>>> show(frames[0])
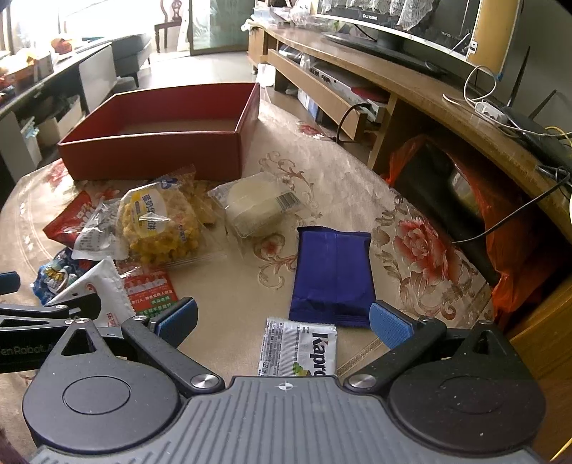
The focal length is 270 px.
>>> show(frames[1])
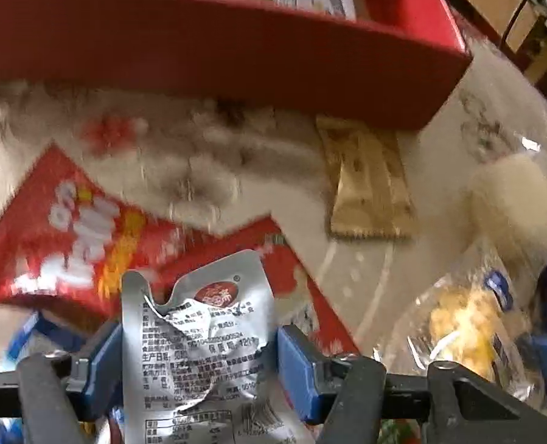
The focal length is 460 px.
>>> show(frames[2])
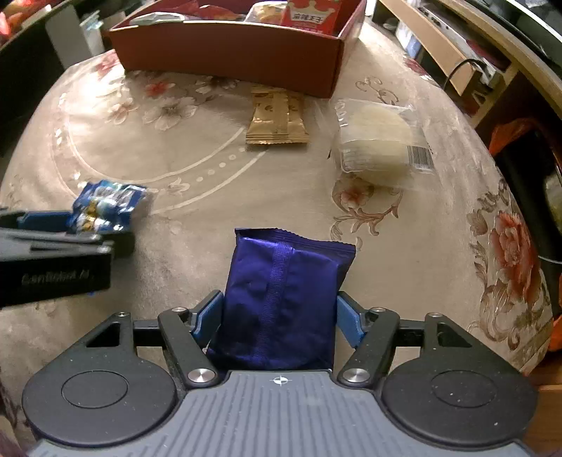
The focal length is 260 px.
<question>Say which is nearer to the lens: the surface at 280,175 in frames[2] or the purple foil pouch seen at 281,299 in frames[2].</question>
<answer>the purple foil pouch seen at 281,299 in frames[2]</answer>
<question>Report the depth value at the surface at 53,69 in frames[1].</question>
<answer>21.8 centimeters</answer>
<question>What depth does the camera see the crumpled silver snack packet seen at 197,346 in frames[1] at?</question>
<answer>13.0 centimeters</answer>
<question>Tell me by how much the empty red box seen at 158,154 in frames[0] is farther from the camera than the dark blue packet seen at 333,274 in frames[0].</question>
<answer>4.6 centimeters</answer>
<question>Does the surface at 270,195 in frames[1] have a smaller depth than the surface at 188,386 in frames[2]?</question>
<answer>no</answer>
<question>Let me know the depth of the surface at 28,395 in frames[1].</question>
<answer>7.5 centimeters</answer>
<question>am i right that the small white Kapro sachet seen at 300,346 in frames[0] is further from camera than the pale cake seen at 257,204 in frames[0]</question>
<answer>no</answer>
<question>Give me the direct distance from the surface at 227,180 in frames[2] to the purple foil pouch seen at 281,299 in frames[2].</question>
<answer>10.3 centimeters</answer>
